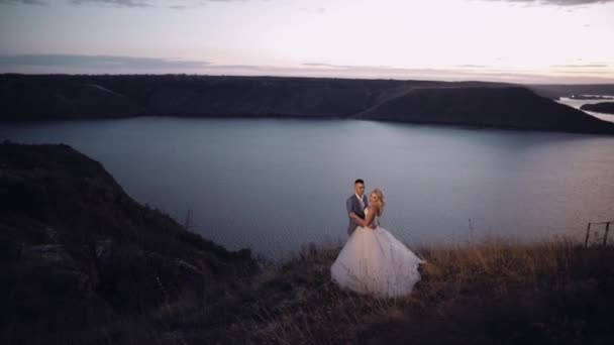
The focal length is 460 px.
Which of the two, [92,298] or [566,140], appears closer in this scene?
[92,298]

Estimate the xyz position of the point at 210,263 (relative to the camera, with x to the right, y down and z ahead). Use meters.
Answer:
(-2.85, 2.71, 13.61)

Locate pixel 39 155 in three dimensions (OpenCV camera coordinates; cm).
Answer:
(-1202, -75, 2069)

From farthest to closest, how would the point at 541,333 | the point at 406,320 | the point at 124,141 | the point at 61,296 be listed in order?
the point at 124,141 → the point at 61,296 → the point at 406,320 → the point at 541,333

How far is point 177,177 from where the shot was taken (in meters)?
36.9

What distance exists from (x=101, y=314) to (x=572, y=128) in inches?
3013

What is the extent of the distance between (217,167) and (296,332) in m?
38.3

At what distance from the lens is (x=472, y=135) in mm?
66562

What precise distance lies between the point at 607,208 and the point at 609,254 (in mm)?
25848

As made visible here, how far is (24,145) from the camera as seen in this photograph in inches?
891

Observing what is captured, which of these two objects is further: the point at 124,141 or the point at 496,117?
the point at 496,117

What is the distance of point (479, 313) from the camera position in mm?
3197

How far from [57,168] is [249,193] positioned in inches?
536

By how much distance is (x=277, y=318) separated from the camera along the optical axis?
14.5ft

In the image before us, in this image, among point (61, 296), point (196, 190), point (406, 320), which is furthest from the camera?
point (196, 190)

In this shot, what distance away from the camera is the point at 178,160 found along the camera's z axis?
44688 mm

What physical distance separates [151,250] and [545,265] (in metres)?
9.54

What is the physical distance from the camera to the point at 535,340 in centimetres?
280

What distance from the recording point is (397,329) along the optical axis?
3.39m

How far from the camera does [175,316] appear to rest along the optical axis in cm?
494

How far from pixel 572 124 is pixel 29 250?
77.3 meters

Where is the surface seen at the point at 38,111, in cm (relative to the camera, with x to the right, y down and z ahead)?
(-4523, -1031, 7756)

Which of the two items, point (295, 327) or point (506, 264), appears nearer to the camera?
point (295, 327)
